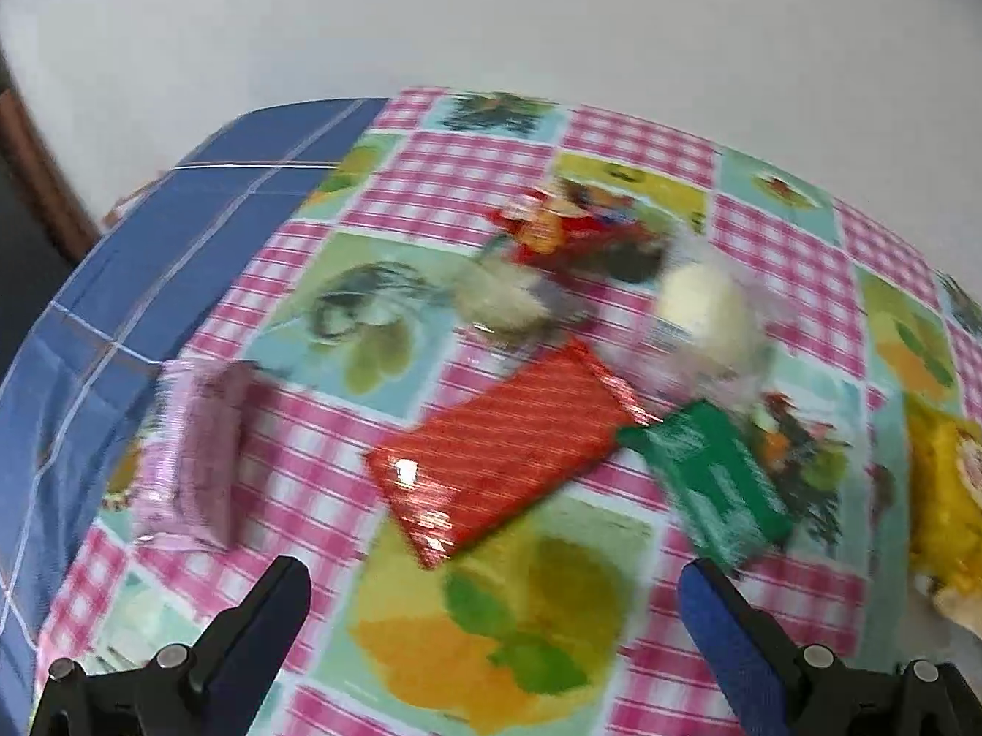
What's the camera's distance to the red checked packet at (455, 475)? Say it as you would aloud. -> One hundred eighty-five millimetres.
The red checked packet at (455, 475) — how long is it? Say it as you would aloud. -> One hundred fifteen millimetres.
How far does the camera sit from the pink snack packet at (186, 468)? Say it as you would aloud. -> One hundred sixty-seven millimetres.
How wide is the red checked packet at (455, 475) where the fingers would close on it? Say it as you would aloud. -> Fifty-three millimetres.
